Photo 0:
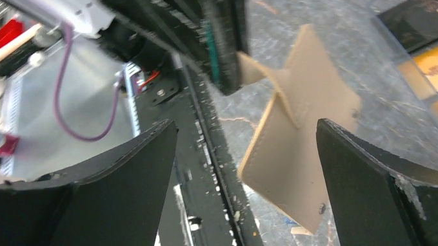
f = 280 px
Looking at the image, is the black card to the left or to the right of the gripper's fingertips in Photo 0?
right
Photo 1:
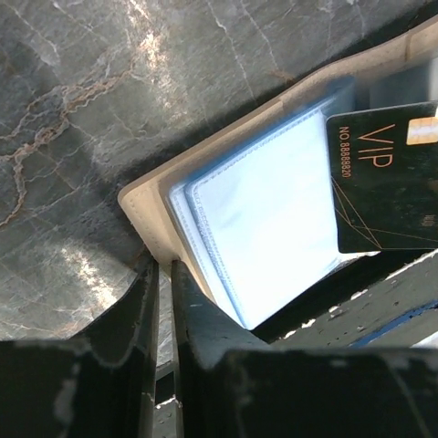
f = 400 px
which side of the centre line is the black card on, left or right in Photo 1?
right
